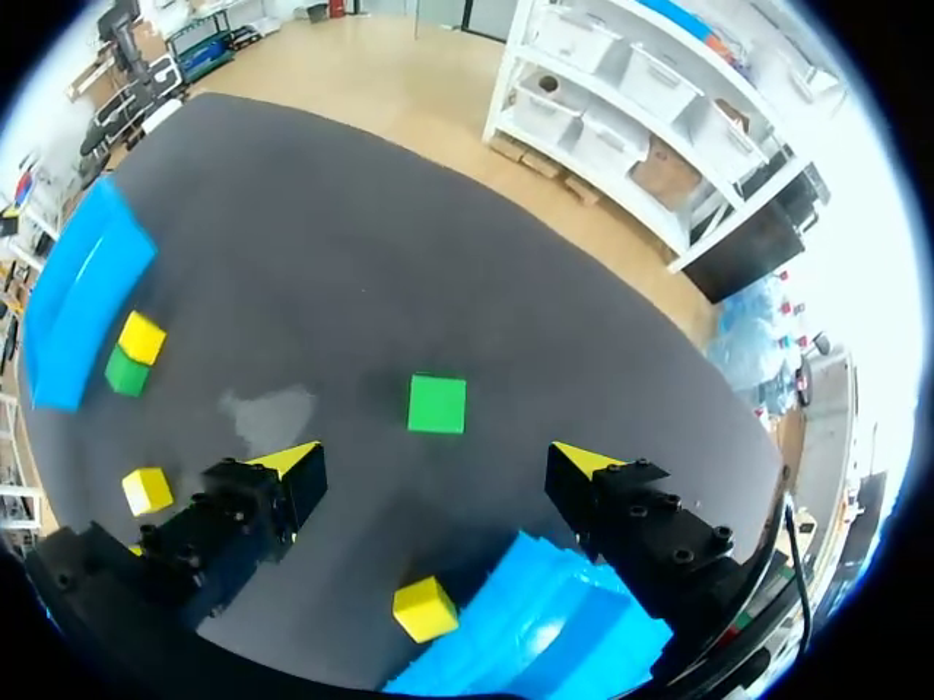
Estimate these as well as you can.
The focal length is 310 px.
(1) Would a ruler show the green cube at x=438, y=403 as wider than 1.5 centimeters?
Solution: Yep.
